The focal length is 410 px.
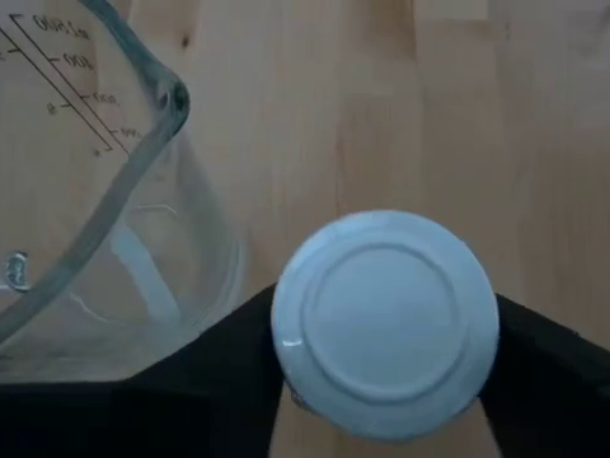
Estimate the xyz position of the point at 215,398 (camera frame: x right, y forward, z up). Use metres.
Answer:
(-0.012, 0.057, -0.023)

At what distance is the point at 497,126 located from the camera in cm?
20.9

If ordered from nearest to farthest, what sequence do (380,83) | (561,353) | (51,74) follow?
(561,353) < (380,83) < (51,74)

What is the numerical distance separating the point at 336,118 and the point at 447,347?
0.165m

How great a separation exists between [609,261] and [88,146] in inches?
10.56

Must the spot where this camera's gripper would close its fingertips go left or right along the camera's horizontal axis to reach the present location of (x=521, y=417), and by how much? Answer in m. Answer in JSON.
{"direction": "right", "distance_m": 0.021}

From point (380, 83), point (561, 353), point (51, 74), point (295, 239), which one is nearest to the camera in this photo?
point (561, 353)

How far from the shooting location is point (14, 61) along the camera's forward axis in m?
0.257

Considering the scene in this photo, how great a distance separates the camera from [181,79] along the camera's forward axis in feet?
0.789

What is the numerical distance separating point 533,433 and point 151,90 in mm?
104

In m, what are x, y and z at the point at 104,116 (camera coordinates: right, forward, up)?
(-0.110, 0.236, 0.062)

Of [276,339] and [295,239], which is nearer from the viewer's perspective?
[276,339]

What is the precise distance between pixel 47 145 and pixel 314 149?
145 mm

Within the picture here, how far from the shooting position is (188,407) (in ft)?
0.163

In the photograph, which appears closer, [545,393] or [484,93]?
[545,393]

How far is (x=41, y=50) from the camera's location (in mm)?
259

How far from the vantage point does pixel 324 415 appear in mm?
78

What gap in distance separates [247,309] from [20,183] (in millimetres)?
199

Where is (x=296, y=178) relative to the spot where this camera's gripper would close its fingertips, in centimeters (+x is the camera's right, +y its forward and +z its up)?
(-2.2, 10.3, 4.4)

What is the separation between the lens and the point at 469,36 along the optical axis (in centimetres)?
23.0

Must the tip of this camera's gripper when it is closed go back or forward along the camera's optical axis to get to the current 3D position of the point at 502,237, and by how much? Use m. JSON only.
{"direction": "forward", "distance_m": 0.081}

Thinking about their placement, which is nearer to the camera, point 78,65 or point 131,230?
point 131,230

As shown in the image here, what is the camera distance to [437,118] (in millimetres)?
214

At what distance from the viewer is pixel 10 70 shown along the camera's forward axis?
25.5 centimetres

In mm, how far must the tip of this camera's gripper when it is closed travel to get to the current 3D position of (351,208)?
99

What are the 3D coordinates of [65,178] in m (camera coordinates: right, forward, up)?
(-0.125, 0.225, 0.026)
